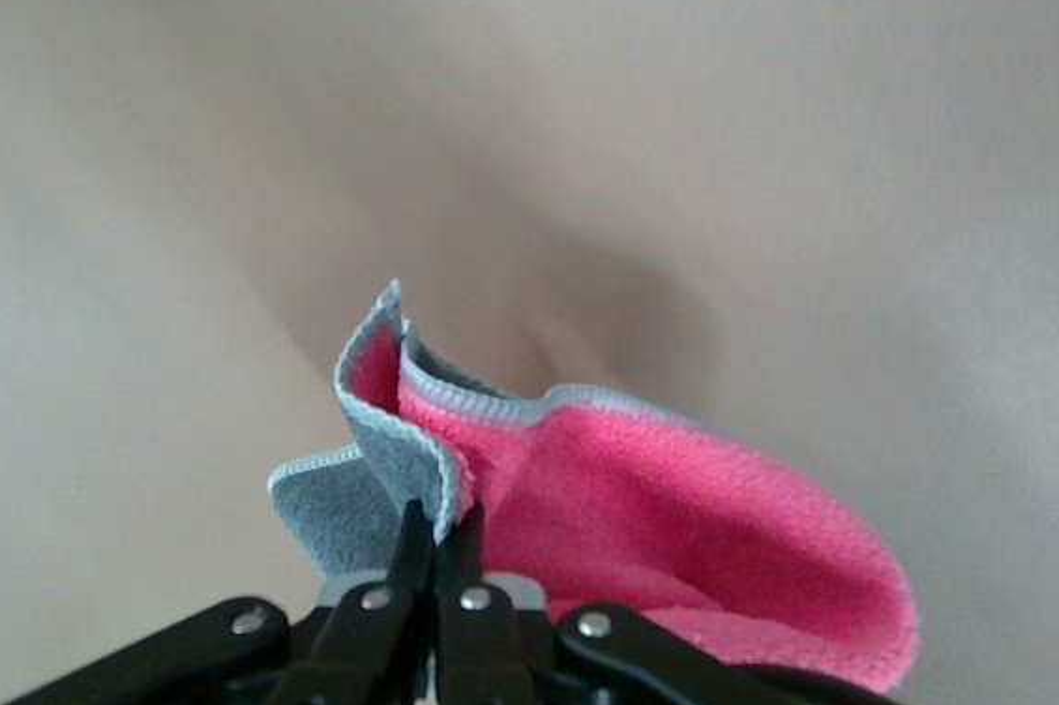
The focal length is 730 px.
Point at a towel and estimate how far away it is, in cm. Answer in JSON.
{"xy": [613, 501], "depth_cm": 16.6}
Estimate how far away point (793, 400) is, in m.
0.27
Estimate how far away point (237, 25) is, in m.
0.30
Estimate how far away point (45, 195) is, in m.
0.36
